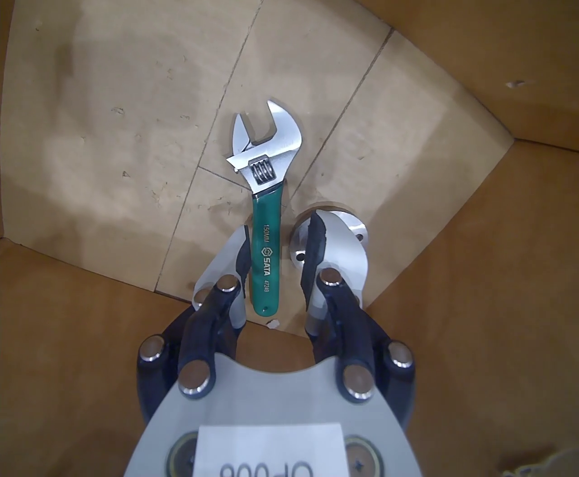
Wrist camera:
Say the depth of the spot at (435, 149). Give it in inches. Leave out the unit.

5.1

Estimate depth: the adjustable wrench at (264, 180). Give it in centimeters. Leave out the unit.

12.8

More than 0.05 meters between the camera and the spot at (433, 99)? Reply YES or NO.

YES.

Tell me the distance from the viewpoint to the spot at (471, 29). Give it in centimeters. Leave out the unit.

7.3

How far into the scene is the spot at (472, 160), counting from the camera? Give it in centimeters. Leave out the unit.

13.3

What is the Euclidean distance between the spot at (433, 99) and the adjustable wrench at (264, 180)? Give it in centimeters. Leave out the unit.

10.8

